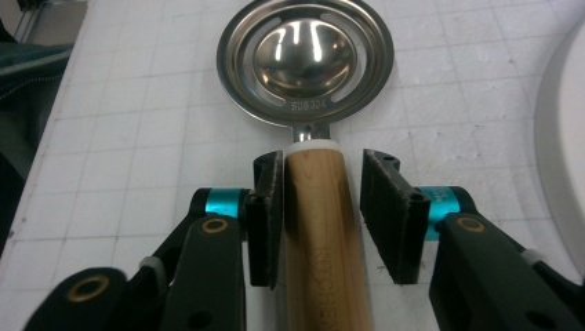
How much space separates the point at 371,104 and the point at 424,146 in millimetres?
28

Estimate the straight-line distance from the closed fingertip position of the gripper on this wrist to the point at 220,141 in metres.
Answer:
0.047

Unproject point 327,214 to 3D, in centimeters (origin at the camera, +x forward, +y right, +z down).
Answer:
(9.2, 1.1, 1.5)

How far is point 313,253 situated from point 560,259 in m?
0.081

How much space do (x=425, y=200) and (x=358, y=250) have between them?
33mm

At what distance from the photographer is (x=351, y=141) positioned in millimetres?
122

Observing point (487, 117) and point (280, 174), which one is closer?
point (280, 174)

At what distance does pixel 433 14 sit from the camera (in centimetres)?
14.2

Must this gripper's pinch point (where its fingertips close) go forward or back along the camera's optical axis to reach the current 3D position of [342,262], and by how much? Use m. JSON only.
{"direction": "back", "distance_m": 0.025}

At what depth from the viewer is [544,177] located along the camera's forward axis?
0.343 feet

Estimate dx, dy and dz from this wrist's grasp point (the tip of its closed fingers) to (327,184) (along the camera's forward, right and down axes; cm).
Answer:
(-1.7, 0.2, 0.0)

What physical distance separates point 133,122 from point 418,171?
12.8cm

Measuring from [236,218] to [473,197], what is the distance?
0.086 m

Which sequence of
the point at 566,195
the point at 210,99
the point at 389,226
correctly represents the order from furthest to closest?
the point at 210,99
the point at 566,195
the point at 389,226

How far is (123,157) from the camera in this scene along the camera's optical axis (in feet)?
0.437

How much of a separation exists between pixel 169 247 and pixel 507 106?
0.131m

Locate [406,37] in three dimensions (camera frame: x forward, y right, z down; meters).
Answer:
(0.139, 0.053, -0.059)

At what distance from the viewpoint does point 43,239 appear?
12.3cm

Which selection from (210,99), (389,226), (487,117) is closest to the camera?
(389,226)

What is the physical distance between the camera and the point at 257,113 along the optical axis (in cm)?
10.7

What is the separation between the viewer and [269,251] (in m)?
0.070

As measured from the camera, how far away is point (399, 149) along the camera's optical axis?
0.118 m

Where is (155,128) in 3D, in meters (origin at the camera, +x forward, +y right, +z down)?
(0.137, -0.063, -0.016)

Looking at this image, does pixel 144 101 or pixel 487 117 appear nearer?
pixel 487 117

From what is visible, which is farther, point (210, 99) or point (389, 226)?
point (210, 99)

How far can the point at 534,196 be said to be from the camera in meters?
0.104

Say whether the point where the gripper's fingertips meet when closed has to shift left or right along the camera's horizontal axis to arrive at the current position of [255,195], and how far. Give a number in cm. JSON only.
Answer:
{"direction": "left", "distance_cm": 1.7}
